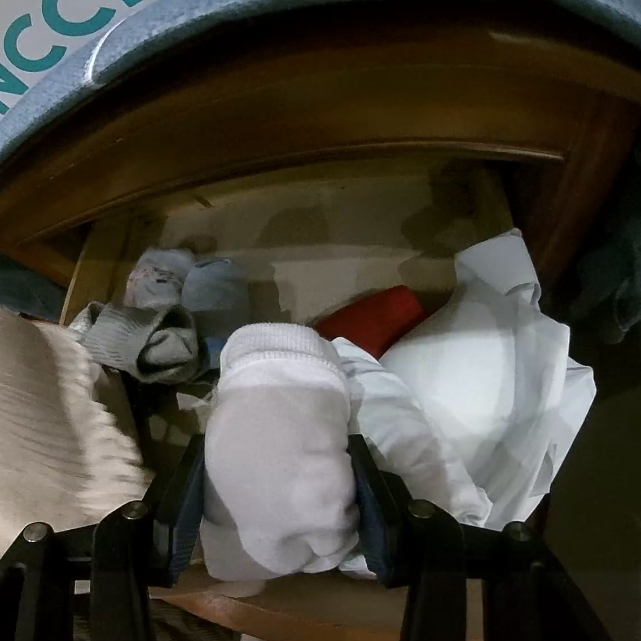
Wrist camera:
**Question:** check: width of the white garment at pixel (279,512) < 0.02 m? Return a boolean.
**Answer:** false

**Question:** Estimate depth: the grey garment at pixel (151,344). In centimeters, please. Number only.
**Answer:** 20.7

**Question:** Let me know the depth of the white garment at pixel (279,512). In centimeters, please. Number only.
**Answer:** 9.3

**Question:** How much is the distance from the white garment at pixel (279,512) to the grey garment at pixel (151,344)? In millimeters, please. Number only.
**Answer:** 149

